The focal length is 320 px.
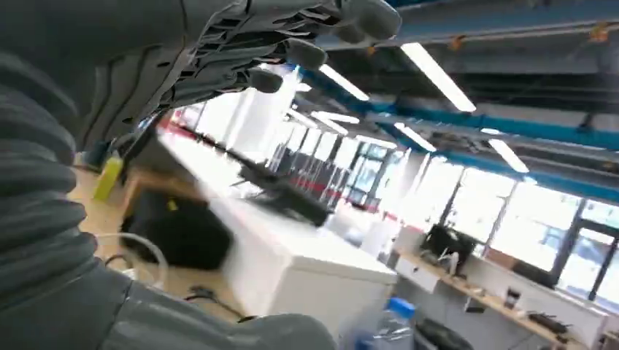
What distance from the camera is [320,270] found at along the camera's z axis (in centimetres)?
36.8
